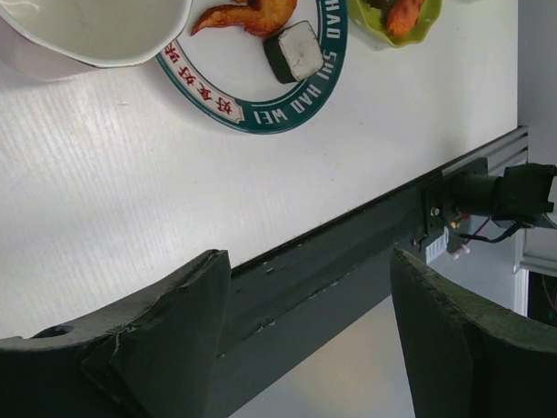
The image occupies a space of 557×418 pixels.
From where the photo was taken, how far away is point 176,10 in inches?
7.06

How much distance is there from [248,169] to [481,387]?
29.3 cm

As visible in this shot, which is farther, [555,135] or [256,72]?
[555,135]

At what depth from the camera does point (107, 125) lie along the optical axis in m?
0.271

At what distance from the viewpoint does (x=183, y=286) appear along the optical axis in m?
0.104

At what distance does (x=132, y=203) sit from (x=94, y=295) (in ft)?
0.225

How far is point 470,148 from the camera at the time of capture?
0.602m

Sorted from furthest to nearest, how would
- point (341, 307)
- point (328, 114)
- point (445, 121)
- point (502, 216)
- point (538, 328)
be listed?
1. point (445, 121)
2. point (502, 216)
3. point (341, 307)
4. point (328, 114)
5. point (538, 328)

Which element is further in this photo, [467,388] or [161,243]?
[161,243]

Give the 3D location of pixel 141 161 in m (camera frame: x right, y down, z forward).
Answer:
(-0.097, -0.034, 0.288)

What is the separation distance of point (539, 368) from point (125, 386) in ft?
0.217

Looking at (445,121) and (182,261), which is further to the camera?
(445,121)

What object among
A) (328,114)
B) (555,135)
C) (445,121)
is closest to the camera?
(328,114)

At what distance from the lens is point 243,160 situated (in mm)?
342

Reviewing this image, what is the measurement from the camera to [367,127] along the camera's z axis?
0.438 metres

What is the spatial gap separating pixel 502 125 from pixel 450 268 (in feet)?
0.913

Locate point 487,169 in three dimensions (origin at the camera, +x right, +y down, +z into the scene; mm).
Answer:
(354, -67, 638)

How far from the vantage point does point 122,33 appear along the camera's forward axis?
0.183 meters

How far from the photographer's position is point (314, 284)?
42.1cm

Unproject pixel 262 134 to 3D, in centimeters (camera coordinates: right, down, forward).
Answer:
(-1.3, -6.0, 32.1)

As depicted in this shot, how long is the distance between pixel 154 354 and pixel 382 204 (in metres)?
0.424

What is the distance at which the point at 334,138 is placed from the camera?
0.406 m

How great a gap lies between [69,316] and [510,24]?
0.750 metres
